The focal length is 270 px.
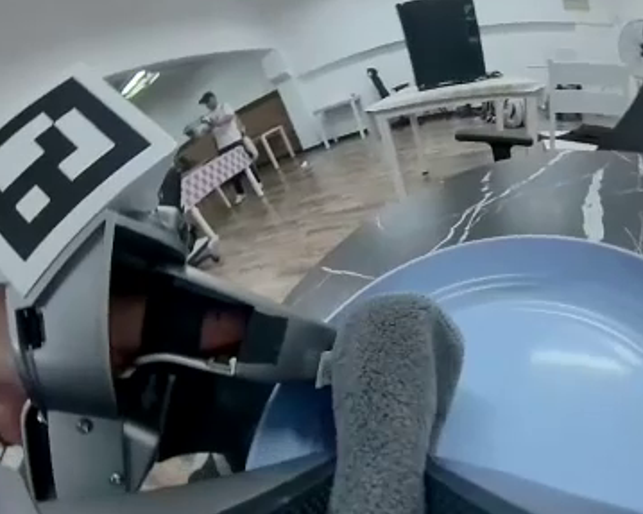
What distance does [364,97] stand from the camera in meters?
4.744

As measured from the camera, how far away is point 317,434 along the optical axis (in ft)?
0.381

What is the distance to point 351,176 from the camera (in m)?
3.196

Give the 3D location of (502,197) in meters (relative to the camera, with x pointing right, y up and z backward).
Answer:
(0.186, 0.072, -0.251)

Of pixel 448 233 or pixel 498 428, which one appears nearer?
pixel 498 428

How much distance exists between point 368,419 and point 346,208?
2.425 meters

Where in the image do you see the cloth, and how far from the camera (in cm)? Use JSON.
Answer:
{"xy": [393, 387], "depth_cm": 8.6}

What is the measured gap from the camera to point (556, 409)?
0.080 m

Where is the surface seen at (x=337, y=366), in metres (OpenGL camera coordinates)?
(0.005, -0.042, -0.099)

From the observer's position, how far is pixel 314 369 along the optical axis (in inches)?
4.32

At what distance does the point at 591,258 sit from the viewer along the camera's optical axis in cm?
11.0

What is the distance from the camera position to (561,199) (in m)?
0.211

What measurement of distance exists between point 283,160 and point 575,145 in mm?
5578

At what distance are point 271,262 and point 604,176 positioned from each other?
2.071 meters

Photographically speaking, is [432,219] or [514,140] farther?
[514,140]

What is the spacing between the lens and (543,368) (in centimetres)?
9.9

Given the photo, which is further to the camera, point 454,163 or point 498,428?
point 454,163

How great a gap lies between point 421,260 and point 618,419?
13.8cm
